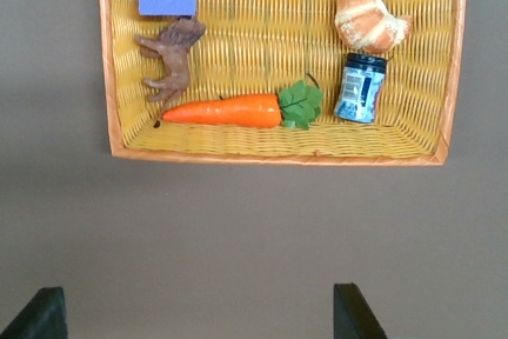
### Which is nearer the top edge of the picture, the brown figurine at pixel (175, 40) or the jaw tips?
The brown figurine at pixel (175, 40).

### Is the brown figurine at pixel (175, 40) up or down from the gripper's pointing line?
Up.

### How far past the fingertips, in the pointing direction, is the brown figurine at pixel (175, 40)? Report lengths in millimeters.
374 mm forward.

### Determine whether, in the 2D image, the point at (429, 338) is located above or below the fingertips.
Below.

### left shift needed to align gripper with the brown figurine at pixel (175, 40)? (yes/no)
Yes.

